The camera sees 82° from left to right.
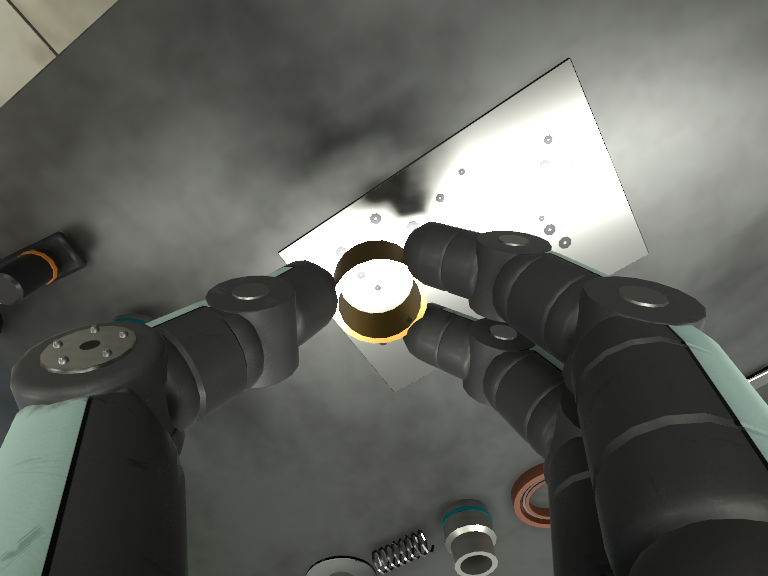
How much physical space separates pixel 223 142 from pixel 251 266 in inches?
2.42

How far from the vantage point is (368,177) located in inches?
8.25

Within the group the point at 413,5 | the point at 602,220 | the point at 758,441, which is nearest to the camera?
the point at 758,441

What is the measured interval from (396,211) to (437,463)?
0.18 metres

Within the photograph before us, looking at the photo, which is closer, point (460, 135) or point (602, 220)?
point (460, 135)

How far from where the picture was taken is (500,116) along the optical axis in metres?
0.20

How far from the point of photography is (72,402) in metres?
0.07

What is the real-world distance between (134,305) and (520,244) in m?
0.20

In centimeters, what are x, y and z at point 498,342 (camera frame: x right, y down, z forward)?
(3.5, 1.7, 13.4)

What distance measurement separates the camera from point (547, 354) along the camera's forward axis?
129 mm

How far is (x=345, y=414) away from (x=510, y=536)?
175mm

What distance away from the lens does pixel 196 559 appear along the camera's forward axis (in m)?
0.33

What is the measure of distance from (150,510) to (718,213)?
271 millimetres

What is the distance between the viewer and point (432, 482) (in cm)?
30.5

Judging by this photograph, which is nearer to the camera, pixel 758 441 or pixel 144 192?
pixel 758 441

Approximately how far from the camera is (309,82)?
19.0 centimetres

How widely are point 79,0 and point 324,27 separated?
1079mm

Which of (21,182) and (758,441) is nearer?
(758,441)

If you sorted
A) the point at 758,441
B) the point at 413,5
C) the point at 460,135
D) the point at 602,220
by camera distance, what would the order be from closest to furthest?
the point at 758,441
the point at 413,5
the point at 460,135
the point at 602,220

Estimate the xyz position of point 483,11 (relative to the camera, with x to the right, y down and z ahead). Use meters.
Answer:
(0.041, -0.114, 0.181)

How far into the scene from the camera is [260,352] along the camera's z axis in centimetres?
11.3

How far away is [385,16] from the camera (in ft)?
0.59

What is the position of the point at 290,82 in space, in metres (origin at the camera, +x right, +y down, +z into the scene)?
(-0.040, -0.088, 0.190)
